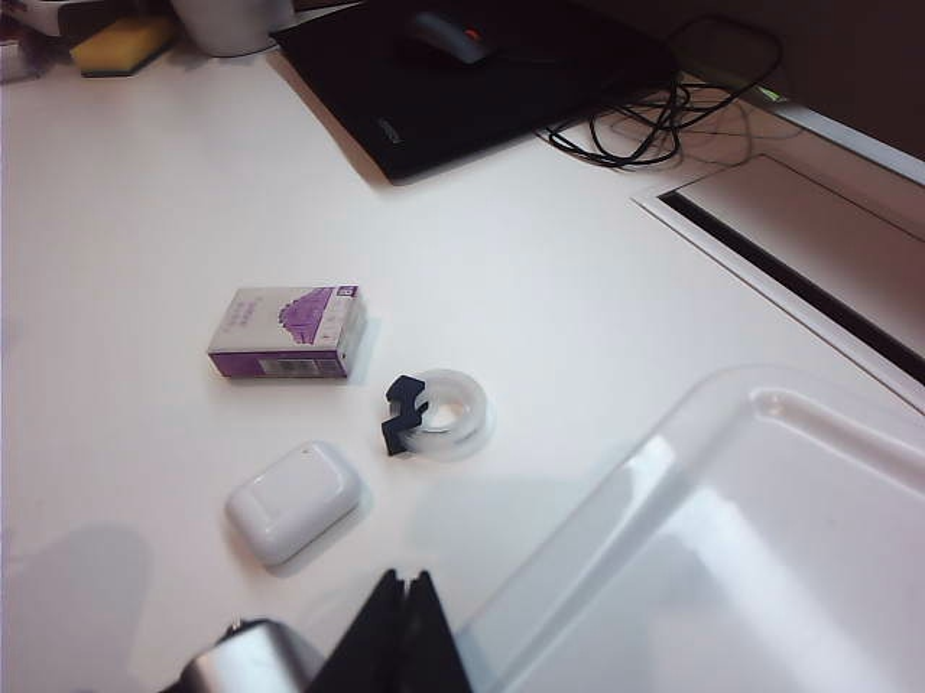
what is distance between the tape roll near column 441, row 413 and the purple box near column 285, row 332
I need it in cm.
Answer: Roughly 10 centimeters in a straight line.
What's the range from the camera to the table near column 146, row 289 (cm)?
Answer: Around 46 centimeters.
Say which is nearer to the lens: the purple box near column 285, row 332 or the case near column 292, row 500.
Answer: The case is the nearer one.
